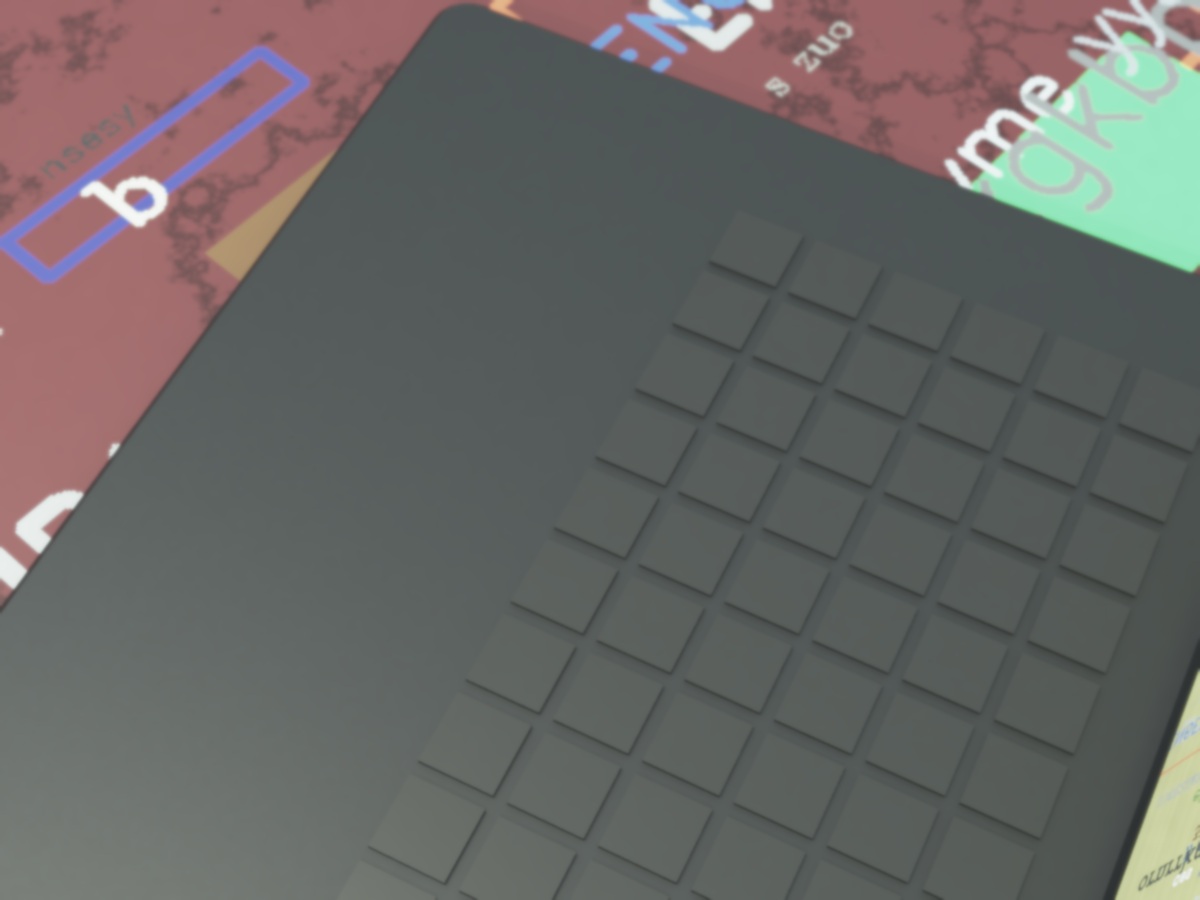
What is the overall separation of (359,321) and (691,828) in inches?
5.31

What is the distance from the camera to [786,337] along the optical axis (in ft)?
1.422

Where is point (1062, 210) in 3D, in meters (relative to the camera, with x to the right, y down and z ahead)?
(0.108, -0.056, 0.470)

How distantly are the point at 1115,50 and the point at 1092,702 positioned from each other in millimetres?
186

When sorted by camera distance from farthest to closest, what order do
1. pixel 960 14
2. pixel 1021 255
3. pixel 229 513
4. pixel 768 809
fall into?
1. pixel 960 14
2. pixel 1021 255
3. pixel 229 513
4. pixel 768 809

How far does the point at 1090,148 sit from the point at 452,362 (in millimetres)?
166

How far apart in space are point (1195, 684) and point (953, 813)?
0.053 meters

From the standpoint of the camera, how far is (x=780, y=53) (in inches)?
19.48

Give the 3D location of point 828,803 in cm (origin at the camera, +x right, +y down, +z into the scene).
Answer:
(4.3, 6.6, 37.7)

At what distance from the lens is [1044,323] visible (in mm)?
438

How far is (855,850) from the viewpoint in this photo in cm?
37.2

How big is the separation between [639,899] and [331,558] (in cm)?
9.4

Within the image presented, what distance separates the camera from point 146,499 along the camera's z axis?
1.346 feet

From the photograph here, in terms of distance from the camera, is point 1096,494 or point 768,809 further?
point 1096,494

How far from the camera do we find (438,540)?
40.6cm

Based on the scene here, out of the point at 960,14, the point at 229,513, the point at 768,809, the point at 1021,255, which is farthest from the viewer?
the point at 960,14

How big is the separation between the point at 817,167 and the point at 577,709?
0.482ft

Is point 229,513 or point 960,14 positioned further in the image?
point 960,14

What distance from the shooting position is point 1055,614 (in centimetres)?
39.9

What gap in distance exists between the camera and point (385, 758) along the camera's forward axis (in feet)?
1.250

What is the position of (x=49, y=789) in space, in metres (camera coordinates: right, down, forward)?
(-0.103, 0.064, 0.377)

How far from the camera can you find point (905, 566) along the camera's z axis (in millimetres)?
404
